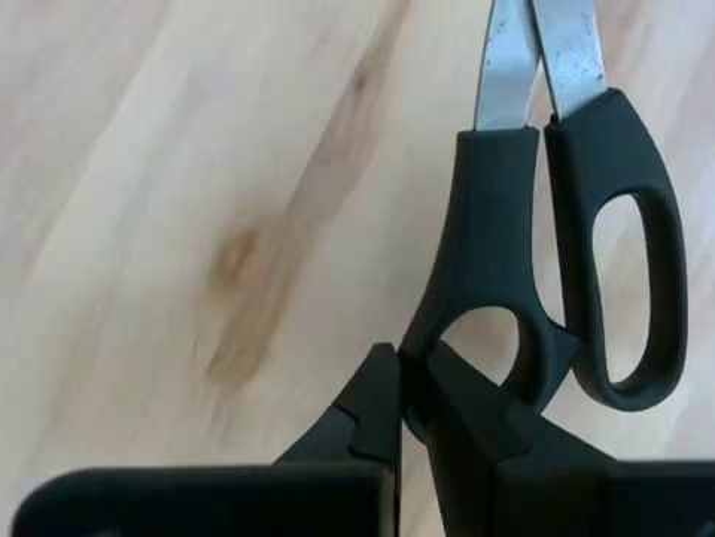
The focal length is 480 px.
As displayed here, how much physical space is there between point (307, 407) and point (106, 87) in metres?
0.091

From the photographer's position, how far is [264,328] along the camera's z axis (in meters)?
0.122

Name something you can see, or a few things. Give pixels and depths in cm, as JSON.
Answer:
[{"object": "scissors", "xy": [548, 284], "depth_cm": 13.8}]

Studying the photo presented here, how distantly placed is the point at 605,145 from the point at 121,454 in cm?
13.1

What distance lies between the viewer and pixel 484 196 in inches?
3.84

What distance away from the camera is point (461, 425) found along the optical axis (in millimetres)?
69

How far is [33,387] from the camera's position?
0.112 m

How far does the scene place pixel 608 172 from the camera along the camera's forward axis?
0.101 metres

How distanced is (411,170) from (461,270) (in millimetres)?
40

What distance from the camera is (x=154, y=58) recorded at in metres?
0.113

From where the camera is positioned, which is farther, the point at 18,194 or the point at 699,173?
the point at 699,173

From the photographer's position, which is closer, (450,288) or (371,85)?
(450,288)

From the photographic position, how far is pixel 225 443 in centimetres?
12.2

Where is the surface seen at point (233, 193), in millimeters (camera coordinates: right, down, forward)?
(-30, -18, 118)

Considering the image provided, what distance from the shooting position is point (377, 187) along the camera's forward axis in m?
0.126

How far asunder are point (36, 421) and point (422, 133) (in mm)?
118

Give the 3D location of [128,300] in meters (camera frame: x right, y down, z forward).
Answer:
(-0.055, 0.008, 0.115)
